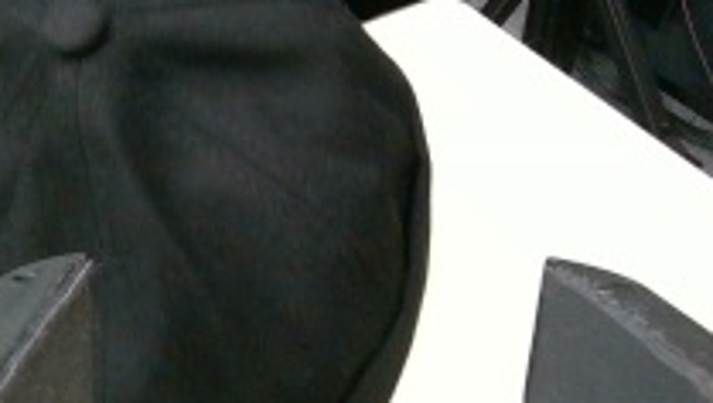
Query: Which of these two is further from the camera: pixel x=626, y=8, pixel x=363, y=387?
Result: Pixel x=626, y=8
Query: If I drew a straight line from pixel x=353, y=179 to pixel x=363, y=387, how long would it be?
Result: 2.4 in
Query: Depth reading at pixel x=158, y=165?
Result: 7.3 in
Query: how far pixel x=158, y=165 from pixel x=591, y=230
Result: 13.4 in
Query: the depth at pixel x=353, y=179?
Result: 8.1 in
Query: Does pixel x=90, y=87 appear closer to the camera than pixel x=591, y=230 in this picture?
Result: Yes
